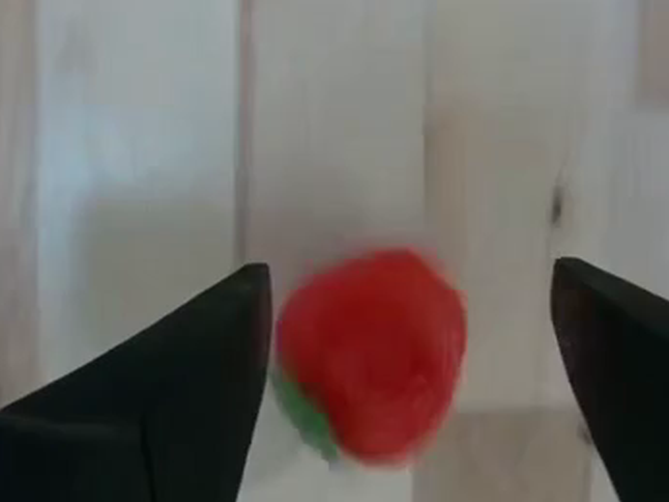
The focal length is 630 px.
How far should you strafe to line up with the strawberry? Left: 0.2 inches.
